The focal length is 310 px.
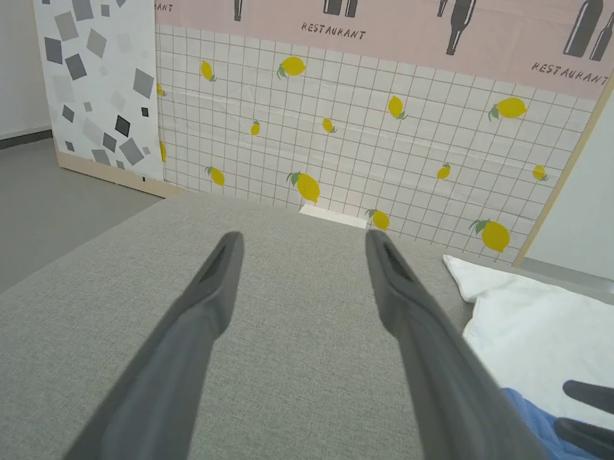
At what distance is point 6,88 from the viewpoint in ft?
4.472

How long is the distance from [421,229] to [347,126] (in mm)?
410

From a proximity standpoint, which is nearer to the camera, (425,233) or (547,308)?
(547,308)

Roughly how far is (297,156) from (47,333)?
870 millimetres

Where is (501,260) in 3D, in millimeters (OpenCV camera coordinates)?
(606, 96, 1005)

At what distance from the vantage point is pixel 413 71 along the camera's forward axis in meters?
0.841

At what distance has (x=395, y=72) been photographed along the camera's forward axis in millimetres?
853

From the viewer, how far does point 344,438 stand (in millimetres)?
223

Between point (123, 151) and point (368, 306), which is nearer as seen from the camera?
point (368, 306)

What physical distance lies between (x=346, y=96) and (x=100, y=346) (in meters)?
0.869

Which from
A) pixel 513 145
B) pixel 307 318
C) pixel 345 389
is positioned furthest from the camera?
pixel 513 145

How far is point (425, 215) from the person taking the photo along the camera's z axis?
3.331ft

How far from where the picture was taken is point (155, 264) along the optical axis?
0.351m

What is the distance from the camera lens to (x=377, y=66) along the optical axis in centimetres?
85.8

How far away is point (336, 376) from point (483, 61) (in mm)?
872

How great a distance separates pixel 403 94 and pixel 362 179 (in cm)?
27.4

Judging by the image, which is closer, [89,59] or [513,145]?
[513,145]

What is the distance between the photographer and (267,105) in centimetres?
98.4

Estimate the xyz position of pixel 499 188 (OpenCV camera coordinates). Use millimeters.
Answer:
(551, -120, 920)

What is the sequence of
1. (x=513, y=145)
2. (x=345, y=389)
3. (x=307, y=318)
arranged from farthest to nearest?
(x=513, y=145) > (x=307, y=318) > (x=345, y=389)

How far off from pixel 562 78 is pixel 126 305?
1029 millimetres

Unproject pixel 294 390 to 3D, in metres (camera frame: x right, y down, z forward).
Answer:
(-0.010, 0.125, 0.247)

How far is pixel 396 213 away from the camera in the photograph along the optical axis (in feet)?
3.404
